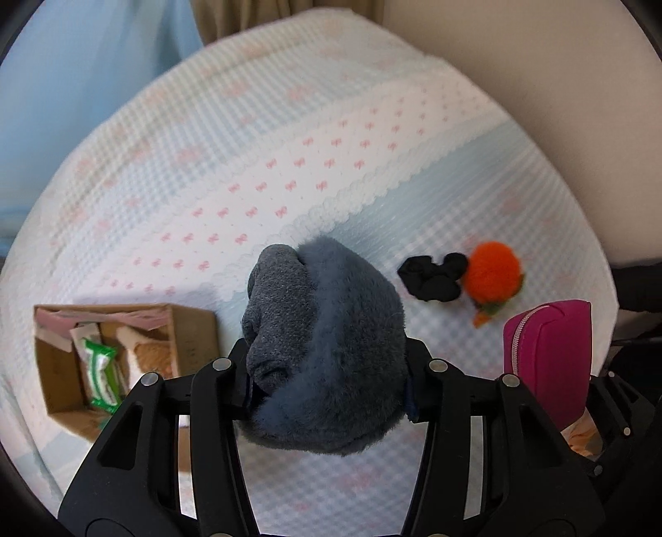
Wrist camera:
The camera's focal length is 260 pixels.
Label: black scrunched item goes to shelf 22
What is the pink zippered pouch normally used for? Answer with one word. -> Storage
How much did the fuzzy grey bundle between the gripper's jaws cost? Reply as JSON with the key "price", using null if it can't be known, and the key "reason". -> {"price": null, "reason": "The photo can't show what it cost."}
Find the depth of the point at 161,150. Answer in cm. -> 34.2 cm
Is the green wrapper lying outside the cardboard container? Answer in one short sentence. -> No, it is inside the container.
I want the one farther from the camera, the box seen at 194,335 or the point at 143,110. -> The point at 143,110
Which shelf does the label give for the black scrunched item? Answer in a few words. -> Shelf 22
